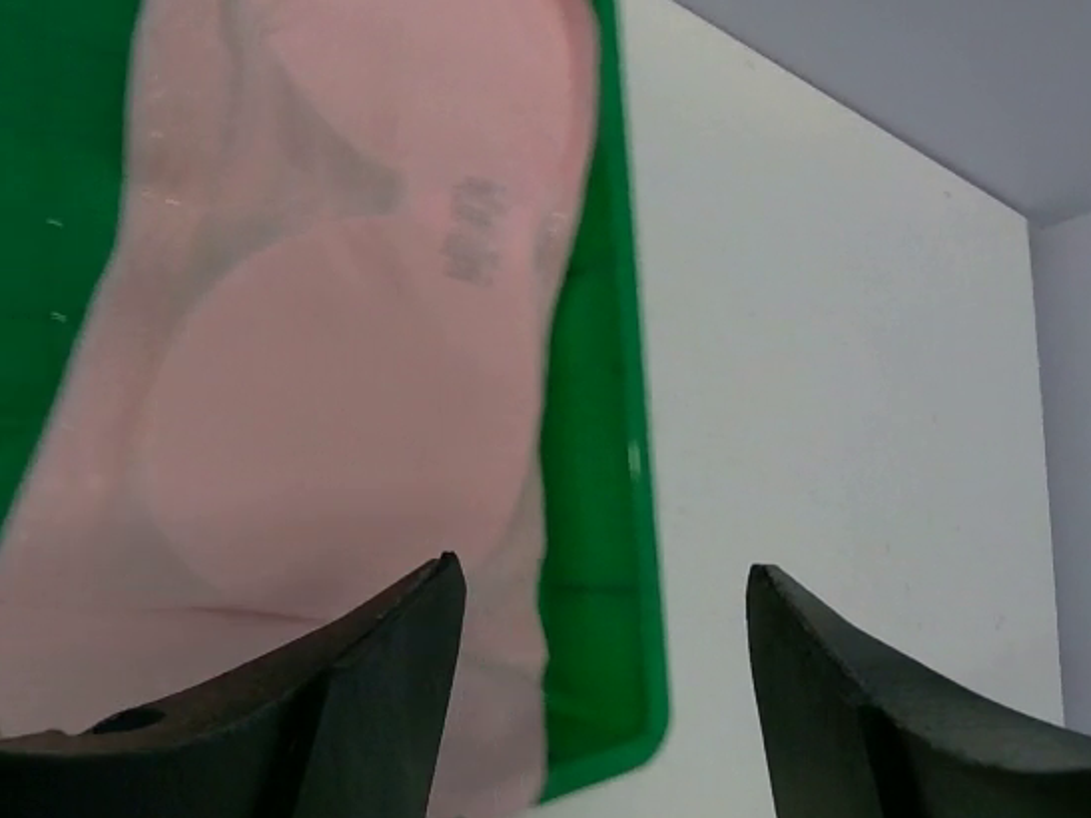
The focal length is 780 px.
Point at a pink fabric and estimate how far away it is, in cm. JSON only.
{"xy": [302, 400], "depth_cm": 23.6}
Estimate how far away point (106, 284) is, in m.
0.220
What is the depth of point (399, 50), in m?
0.262
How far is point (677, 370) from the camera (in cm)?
39.3
